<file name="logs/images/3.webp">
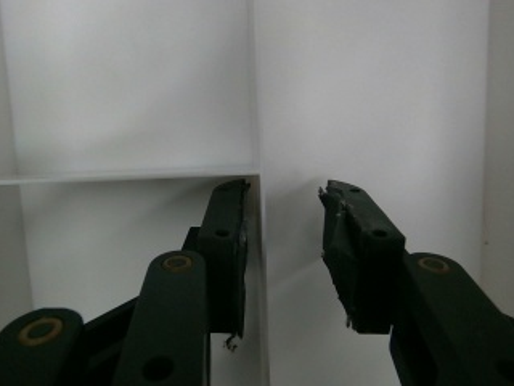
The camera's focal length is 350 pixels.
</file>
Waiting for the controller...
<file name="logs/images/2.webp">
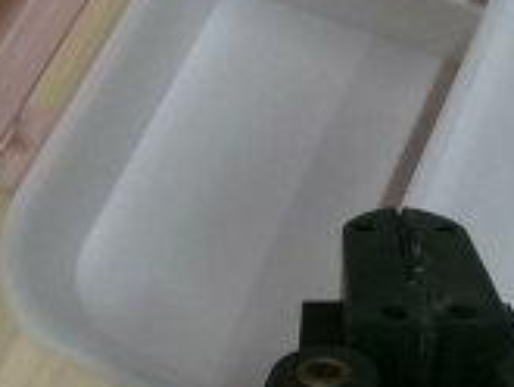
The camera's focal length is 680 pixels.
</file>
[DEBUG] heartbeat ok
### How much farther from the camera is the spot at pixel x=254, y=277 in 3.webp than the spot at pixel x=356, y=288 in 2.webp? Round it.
3 cm

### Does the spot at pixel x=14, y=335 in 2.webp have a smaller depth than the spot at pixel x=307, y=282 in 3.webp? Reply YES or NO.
NO

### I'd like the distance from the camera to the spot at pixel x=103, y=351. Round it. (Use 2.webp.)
15 cm

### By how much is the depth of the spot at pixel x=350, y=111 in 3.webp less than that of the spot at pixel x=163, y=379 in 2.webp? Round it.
3 cm

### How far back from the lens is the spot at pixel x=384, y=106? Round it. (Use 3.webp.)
11 cm

